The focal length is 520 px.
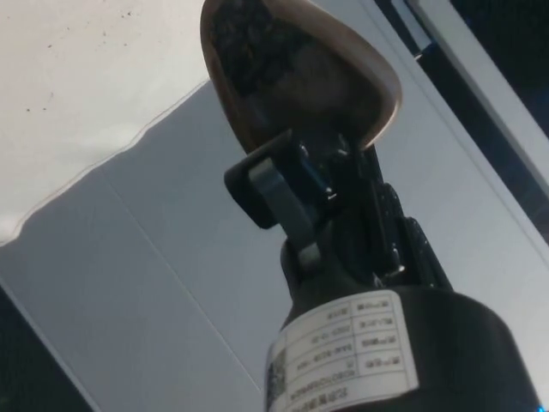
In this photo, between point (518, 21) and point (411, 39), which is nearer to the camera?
point (411, 39)

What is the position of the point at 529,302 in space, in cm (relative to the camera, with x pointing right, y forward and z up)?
(63.8, 132.4, -21.9)

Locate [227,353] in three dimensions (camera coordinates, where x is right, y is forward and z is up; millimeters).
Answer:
(-128, 1379, -363)

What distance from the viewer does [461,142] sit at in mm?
1246

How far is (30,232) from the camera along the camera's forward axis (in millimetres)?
1311

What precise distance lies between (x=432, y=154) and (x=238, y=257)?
54.1 centimetres

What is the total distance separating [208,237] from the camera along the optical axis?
1.33 meters

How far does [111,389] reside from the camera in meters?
1.38

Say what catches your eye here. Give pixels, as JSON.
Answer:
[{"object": "cup", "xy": [300, 74]}]

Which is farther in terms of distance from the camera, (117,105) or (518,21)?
(518,21)

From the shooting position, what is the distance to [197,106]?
127.4 cm

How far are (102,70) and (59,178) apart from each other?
0.26 metres

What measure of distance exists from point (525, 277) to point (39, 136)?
1.19 m

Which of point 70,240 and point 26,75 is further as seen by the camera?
point 70,240

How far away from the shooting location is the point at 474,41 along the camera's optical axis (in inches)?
61.76

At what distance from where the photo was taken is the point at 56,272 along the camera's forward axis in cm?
132.7

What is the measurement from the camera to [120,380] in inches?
54.23

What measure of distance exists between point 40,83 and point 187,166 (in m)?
0.87
